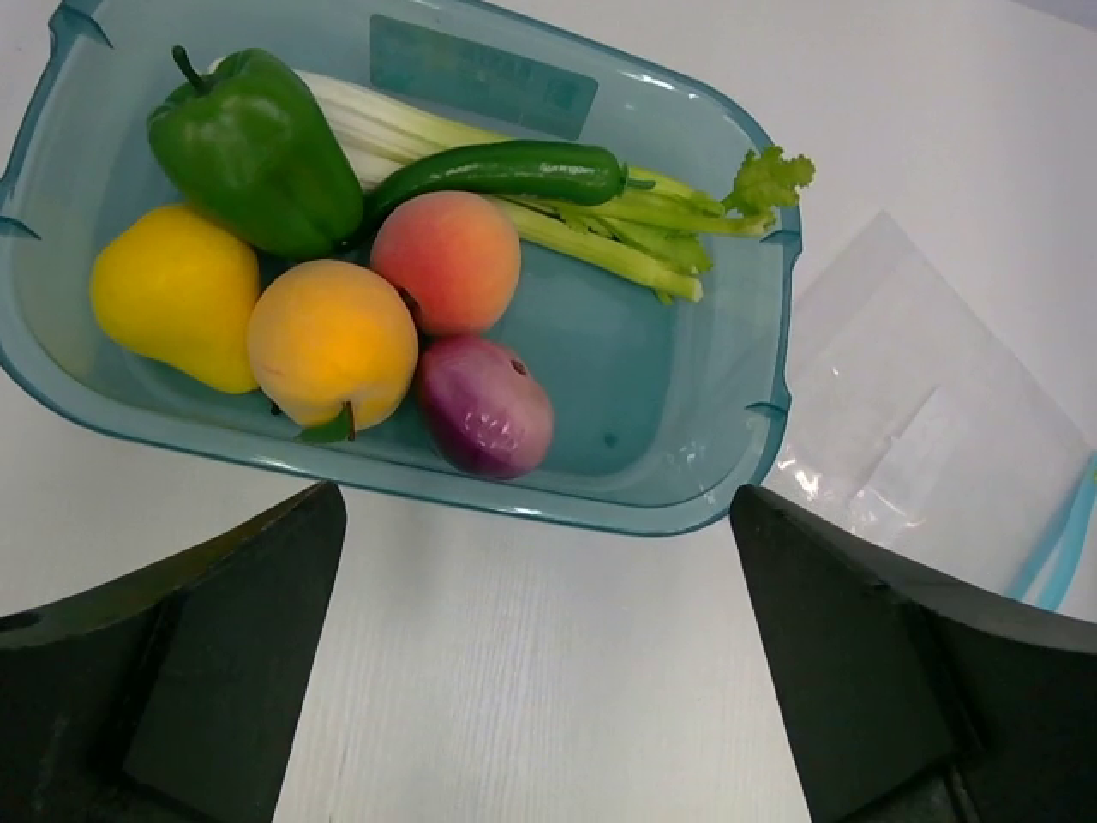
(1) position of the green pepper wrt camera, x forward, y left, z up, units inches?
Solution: [11.1, 4.9, 4.4]
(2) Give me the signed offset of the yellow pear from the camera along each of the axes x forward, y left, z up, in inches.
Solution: [11.5, 6.5, 2.2]
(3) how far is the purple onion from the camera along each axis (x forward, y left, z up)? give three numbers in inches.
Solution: [12.2, 1.1, 0.2]
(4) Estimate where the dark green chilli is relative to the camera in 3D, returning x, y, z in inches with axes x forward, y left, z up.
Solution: [13.9, 1.1, 5.1]
